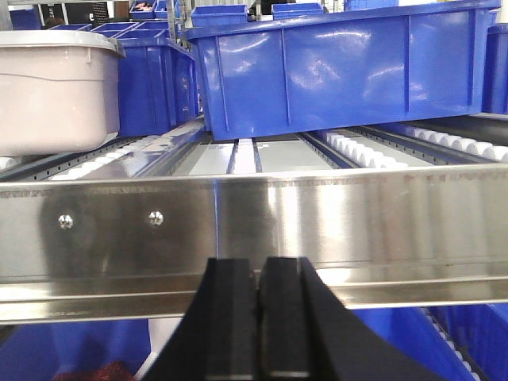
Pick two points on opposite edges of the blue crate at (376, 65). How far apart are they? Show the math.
True size ≈ 42.8 cm
Edges: (200, 84), (485, 54)
Size in the image = √((485 - 200)² + (84 - 54)²) = 287 px
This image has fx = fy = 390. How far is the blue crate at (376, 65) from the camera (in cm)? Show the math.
Distance = focal length × true size / size in the image = 390 × 42.8 / 287 = 58.2 cm
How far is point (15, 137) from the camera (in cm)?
49.8
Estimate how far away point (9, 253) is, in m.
0.255
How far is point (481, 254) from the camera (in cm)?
25.8
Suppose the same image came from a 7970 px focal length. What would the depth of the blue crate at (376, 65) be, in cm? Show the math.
Distance = focal length × true size / size in the image = 7970 × 42.8 / 287 = 1188.6 cm
